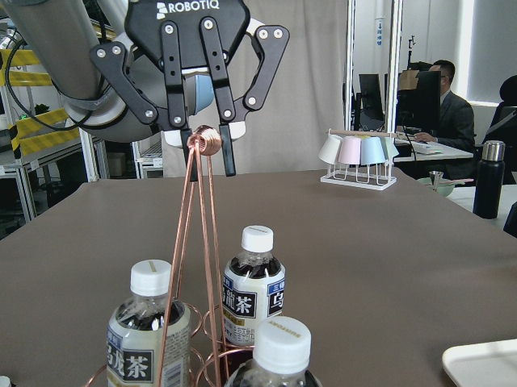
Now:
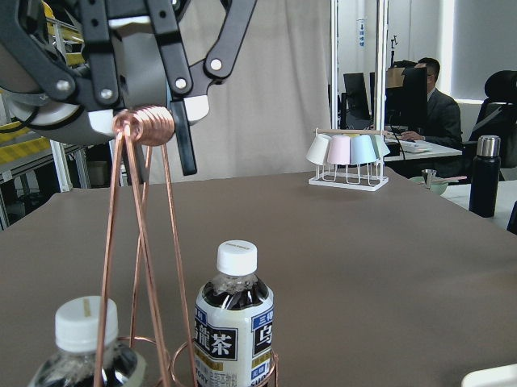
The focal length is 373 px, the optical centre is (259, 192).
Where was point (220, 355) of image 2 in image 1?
[242, 313]
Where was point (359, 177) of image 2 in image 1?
[368, 177]
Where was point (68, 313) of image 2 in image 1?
[140, 268]
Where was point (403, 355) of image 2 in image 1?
[395, 332]
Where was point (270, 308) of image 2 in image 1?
[282, 279]
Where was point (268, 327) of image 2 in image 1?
[280, 294]
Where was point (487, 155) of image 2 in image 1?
[492, 159]
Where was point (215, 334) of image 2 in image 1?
[239, 297]
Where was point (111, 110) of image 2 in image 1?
[178, 130]
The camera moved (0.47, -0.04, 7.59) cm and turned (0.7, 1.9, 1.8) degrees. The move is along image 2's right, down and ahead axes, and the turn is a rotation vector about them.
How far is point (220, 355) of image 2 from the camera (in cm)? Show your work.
Same point in image 1: (242, 313)
Lens distortion: small
Without the rotation = (242, 313) rotated by (-0.7, -1.9, -1.8) degrees = (233, 319)
Parallax in y = 319 − 355 = -36 px
Pixels from centre = 319 − 192 = 127 px
Depth = (focal length × move down − pixels from centre × move ahead) ÷ parallax = (373 × (-0.04) − 127 × 7.59) ÷ (-36) = (-14.92 − 963.93) ÷ (-36) = -978.85 ÷ (-36) = 27.2 cm
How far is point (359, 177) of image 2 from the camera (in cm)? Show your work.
Same point in image 1: (368, 177)
Lens distortion: small
Without the rotation = (368, 177) rotated by (-0.7, -1.9, -1.8) degrees = (354, 178)
Parallax in x = 354 − 359 = -5 px, too small to triangulate
Estimated depth ≈ 120.6 cm
